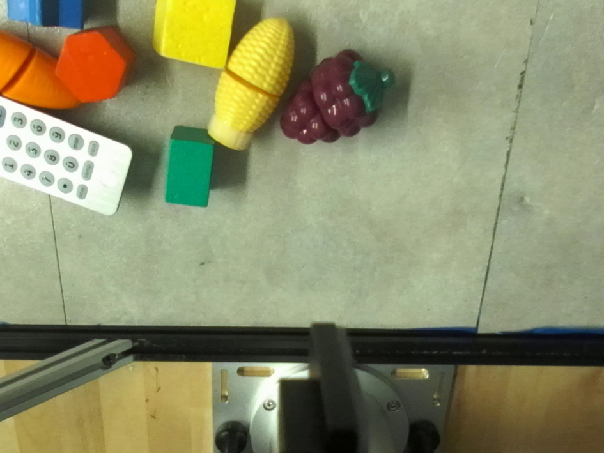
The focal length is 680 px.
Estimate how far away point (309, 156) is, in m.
0.451
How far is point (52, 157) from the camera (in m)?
0.425
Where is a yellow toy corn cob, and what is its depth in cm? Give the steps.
Location: (254, 78)
Endpoints: (221, 143), (283, 19)
Size in the image = √((283 − 221)² + (143 − 19)²) = 139 px
Real size ≈ 7.8 cm
Distance from the camera = focal length × real size ÷ size in the image = 680 × 7.8 ÷ 139 = 38.2 cm
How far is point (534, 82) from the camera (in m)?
0.428
